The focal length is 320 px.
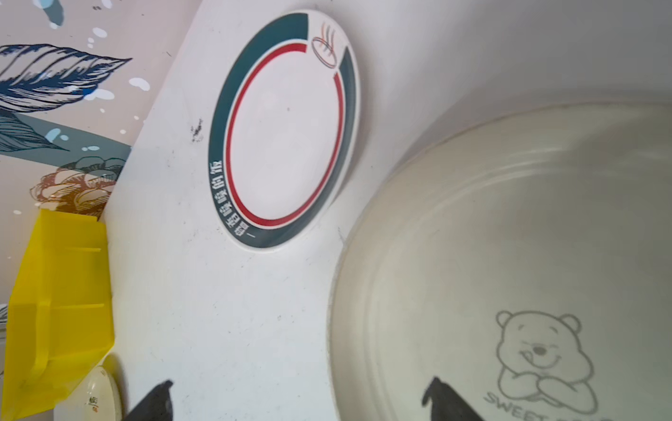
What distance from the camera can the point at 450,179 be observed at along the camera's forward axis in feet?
0.561

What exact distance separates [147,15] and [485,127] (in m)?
0.446

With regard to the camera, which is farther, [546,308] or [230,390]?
[230,390]

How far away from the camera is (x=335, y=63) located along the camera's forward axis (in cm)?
23.2

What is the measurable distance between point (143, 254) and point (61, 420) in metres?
0.500

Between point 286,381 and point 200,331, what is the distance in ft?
0.429

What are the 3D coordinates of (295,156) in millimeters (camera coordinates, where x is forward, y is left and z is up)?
(262, 35, 41)

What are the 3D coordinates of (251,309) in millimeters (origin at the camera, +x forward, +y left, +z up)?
(273, 75, -82)

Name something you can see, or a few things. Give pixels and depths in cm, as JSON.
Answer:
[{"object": "cream bear plate", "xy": [539, 241], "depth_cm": 15.5}]

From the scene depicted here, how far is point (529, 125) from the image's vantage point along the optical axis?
0.469 ft

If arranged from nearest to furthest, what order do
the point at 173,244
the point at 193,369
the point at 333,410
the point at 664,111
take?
the point at 664,111
the point at 333,410
the point at 193,369
the point at 173,244

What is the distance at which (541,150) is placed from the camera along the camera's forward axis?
151 millimetres

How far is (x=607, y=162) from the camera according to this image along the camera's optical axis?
5.67 inches

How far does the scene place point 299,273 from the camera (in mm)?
244

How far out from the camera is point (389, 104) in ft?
0.698

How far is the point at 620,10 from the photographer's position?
0.488ft

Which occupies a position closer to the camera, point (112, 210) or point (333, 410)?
point (333, 410)

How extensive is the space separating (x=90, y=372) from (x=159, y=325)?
299 millimetres
